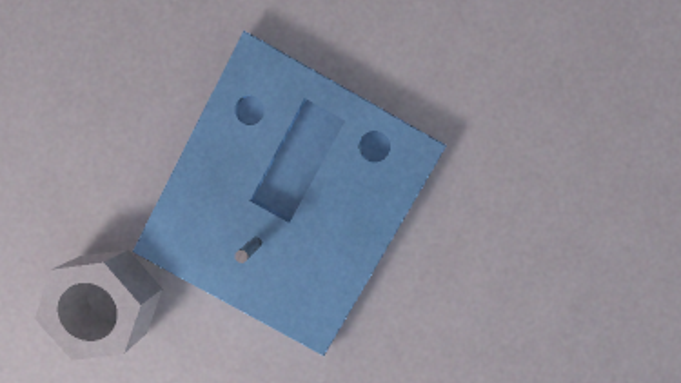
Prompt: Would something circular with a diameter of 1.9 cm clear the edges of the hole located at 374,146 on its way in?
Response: No

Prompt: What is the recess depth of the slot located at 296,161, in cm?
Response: 0.7 cm

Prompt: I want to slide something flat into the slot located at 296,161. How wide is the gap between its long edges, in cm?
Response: 1.8 cm

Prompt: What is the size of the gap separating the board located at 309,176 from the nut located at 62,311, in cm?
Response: 0.5 cm

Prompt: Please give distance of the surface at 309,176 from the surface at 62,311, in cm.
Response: 11.4 cm

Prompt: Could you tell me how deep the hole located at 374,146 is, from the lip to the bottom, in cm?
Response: 0.6 cm

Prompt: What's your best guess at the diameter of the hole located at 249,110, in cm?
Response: 1.2 cm

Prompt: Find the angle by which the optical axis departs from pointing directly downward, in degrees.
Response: 11 deg

